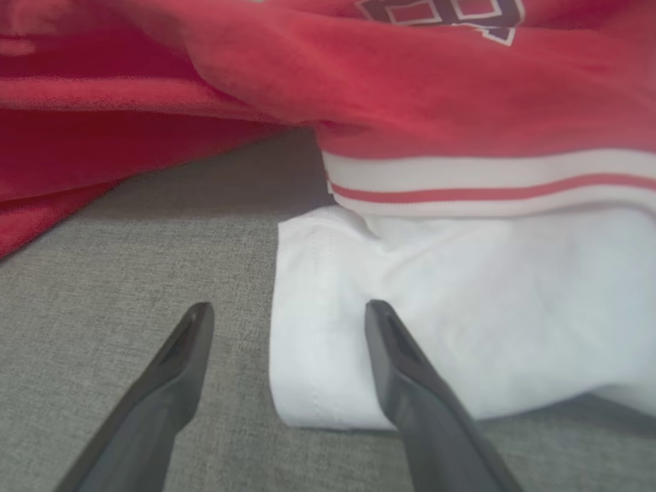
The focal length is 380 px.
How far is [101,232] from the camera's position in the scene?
0.509 feet

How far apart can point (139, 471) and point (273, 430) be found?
1.89 inches

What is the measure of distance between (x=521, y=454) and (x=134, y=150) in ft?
0.52

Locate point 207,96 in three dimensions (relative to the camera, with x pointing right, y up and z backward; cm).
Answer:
(-3.4, 4.3, -10.5)

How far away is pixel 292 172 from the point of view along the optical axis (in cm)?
15.5

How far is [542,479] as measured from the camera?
0.09m

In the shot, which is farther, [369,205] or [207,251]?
[207,251]

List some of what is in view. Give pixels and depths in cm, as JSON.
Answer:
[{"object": "white sleeve", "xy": [446, 310], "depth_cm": 10.4}]

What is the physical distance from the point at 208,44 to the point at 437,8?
0.363 ft

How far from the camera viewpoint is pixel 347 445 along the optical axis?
97 millimetres

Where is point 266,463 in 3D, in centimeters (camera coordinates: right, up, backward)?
(-1.6, -5.7, -9.7)

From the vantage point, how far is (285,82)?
0.320ft

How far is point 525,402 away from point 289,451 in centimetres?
5.9

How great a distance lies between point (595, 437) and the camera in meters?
0.09

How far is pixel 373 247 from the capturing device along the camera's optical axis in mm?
117

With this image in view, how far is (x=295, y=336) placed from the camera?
103 mm

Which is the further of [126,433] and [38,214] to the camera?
[38,214]

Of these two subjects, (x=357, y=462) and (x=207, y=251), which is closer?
(x=357, y=462)
